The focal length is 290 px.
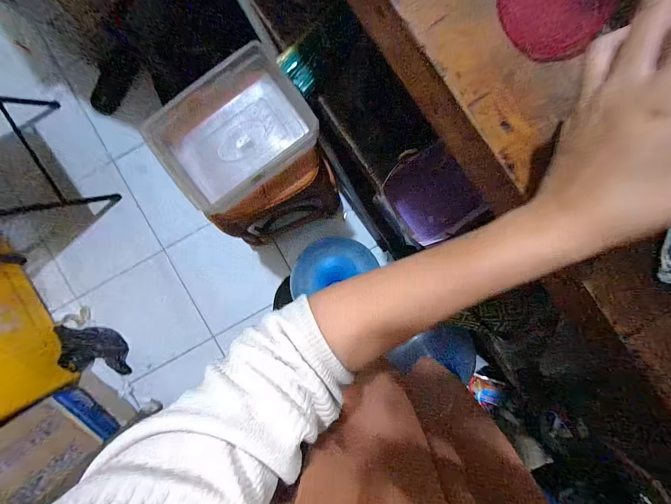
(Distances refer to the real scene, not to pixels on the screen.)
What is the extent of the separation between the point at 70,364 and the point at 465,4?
162.4 centimetres

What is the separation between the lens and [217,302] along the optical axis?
1281 mm

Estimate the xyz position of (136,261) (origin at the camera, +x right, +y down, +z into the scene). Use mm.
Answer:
(-855, 41, 1245)

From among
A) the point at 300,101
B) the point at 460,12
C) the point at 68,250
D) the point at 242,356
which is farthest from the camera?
the point at 68,250

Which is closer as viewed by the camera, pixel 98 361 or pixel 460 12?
pixel 460 12

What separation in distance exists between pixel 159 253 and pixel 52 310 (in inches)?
19.03

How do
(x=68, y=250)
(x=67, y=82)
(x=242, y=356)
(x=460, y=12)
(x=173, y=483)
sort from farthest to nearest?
(x=68, y=250) → (x=67, y=82) → (x=460, y=12) → (x=242, y=356) → (x=173, y=483)

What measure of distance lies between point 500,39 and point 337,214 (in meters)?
0.924

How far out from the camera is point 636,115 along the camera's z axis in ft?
0.454

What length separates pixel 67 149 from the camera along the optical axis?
1.114m

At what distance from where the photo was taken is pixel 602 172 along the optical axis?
6.01 inches

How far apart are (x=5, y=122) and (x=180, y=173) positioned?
3.382 feet

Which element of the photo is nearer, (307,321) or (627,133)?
(627,133)

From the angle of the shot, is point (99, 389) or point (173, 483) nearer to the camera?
point (173, 483)

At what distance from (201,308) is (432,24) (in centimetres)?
127.9

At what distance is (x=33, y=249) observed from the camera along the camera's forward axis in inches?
45.32

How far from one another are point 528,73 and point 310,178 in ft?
1.438

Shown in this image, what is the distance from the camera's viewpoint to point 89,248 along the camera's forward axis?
3.981ft

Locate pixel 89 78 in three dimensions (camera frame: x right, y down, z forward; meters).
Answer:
(-0.921, -0.647, 1.083)

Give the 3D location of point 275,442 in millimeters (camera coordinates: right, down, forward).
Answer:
(-35, 111, 169)

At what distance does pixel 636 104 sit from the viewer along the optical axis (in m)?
0.138

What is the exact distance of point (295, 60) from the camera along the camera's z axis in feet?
2.030

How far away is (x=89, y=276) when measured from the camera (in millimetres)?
1214
